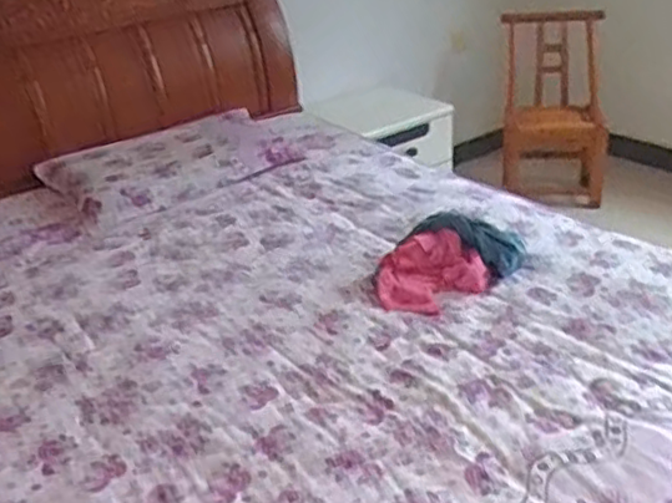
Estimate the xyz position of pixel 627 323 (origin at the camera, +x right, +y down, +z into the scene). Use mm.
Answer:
(606, 149, 1602)

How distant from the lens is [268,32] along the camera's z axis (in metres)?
2.765

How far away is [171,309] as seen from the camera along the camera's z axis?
5.889 ft

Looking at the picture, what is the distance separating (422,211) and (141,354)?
96.7 centimetres

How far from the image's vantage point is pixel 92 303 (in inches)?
72.13

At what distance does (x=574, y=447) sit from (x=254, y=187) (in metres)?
1.410

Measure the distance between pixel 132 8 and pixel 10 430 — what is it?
173.9 cm

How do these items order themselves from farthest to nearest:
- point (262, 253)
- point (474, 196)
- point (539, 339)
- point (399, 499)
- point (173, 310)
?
point (474, 196)
point (262, 253)
point (173, 310)
point (539, 339)
point (399, 499)

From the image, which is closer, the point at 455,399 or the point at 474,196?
the point at 455,399

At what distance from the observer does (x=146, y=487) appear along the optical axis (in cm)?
124.7

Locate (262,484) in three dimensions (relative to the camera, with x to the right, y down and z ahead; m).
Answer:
(-0.118, 0.374, 1.231)

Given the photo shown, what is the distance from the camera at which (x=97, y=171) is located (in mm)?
2460

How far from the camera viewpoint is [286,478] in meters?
1.243

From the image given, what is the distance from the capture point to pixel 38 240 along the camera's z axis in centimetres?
220.3

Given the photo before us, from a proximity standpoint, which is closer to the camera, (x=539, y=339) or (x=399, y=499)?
(x=399, y=499)

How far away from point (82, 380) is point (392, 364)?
0.628 metres

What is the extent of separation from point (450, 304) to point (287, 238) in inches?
22.98

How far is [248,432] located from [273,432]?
1.72 inches

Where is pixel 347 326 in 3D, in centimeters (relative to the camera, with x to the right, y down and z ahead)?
(2.4, 16.4, 167.1)

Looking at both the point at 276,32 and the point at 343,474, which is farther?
the point at 276,32

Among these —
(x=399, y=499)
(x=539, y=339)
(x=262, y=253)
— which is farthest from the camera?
(x=262, y=253)

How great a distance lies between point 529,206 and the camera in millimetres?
2173

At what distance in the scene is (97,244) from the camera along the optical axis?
7.014ft
